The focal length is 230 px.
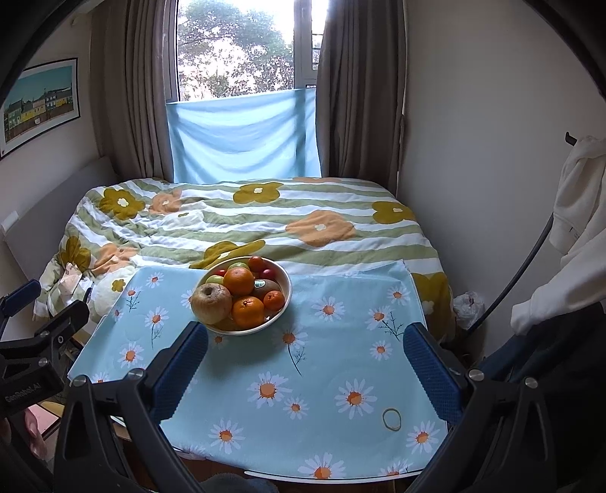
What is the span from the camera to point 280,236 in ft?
3.00

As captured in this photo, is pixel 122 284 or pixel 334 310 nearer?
pixel 334 310

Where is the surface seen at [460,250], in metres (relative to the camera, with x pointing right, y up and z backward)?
(0.680, 0.038, -0.845)

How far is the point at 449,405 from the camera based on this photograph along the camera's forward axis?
0.205ft

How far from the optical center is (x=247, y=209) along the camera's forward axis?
3.589 feet

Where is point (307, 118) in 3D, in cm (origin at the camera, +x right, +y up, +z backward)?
(2.5, 96.5, -138.8)

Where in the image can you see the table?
(341, 474)

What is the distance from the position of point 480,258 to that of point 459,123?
0.58m

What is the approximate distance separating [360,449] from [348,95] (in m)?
1.57

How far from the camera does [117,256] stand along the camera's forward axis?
2.759 feet

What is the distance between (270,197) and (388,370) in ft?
3.32

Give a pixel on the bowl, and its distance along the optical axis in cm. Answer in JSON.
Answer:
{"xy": [286, 300], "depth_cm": 42.0}

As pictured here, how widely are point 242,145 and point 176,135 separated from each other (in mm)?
530

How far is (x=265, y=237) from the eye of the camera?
92.7cm

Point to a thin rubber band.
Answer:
(391,419)

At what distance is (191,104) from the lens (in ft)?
4.02

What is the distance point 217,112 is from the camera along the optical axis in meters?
1.30

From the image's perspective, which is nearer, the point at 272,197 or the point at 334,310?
the point at 334,310

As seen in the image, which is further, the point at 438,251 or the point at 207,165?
the point at 207,165

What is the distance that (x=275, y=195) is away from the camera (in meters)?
1.18

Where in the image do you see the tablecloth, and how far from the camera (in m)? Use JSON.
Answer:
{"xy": [333, 349], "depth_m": 0.372}
